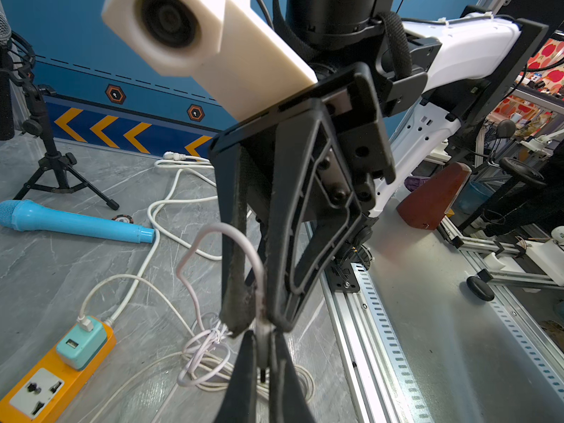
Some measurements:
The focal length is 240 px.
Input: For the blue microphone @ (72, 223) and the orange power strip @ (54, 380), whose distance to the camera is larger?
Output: The blue microphone is further away.
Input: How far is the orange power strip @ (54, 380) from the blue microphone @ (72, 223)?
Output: Approximately 22.9 cm.
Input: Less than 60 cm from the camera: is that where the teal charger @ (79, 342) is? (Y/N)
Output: Y
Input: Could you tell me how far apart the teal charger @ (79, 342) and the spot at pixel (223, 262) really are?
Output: I get 27.0 cm.
